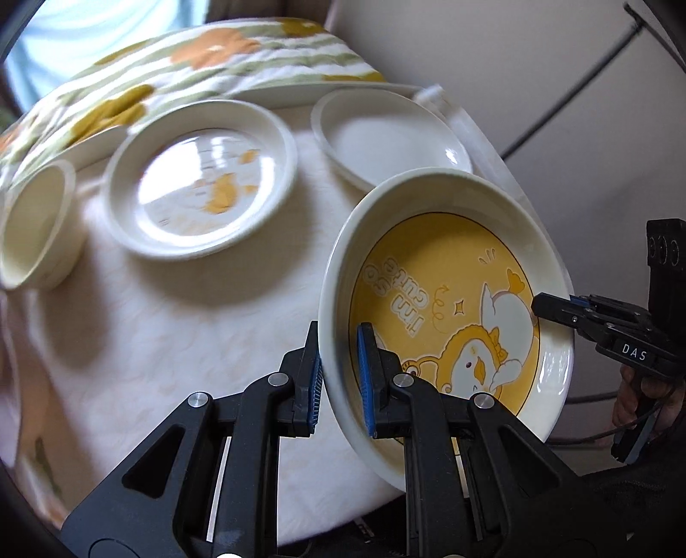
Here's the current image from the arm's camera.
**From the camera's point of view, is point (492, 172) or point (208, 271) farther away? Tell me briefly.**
Point (492, 172) is further.

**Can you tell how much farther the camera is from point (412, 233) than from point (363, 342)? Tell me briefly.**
It's 0.053 metres deeper.

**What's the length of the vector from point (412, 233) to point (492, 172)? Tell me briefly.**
They're about 0.185 metres apart.

